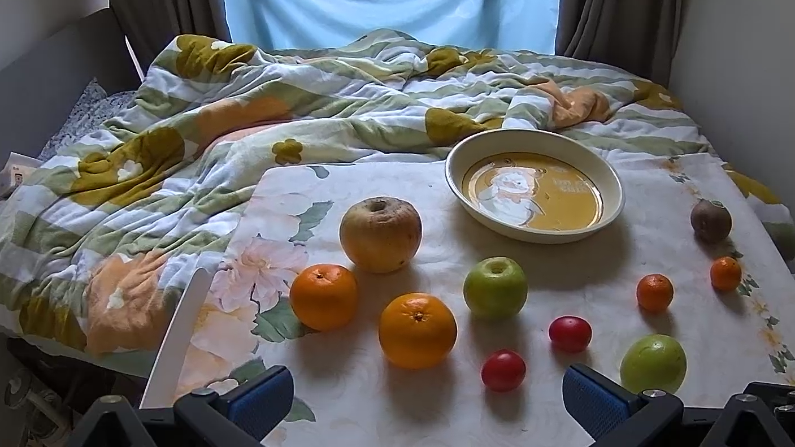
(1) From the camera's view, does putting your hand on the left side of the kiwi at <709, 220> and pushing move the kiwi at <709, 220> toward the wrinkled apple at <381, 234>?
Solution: no
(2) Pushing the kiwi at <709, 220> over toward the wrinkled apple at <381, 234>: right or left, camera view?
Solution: left
